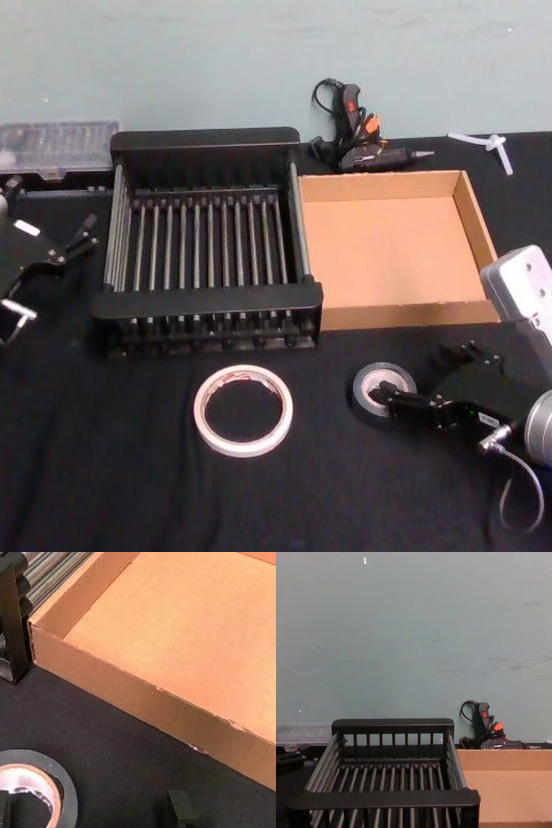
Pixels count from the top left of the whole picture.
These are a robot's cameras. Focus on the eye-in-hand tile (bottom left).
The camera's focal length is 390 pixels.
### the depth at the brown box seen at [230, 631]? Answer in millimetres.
It's about 292 millimetres away.

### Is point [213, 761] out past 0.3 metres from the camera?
No

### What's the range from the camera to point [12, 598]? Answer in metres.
The depth is 0.196 metres.

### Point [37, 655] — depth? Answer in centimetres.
Somewhere near 24.4 centimetres.

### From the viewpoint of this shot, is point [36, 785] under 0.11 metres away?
No

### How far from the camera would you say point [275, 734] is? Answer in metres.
That's 0.245 metres.

